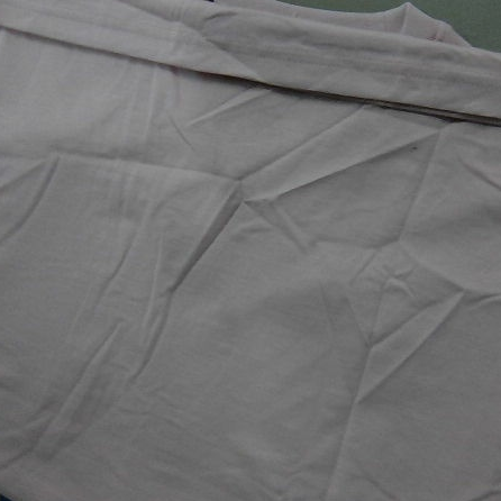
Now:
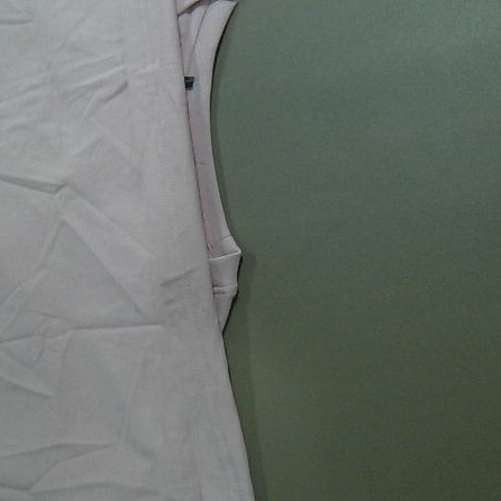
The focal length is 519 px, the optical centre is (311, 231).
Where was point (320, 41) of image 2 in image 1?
out of view
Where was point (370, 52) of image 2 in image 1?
out of view
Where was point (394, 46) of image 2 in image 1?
out of view
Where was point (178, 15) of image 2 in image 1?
out of view
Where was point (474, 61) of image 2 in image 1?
out of view
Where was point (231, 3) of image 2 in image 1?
out of view
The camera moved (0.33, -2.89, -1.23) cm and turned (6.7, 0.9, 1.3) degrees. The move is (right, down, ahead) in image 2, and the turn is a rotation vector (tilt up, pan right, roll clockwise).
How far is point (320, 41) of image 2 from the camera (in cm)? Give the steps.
In image 1: out of view, so can't triangulate
Estimated depth ~ 29.9 cm
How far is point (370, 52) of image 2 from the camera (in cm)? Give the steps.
In image 1: out of view, so can't triangulate
Estimated depth ~ 29.1 cm
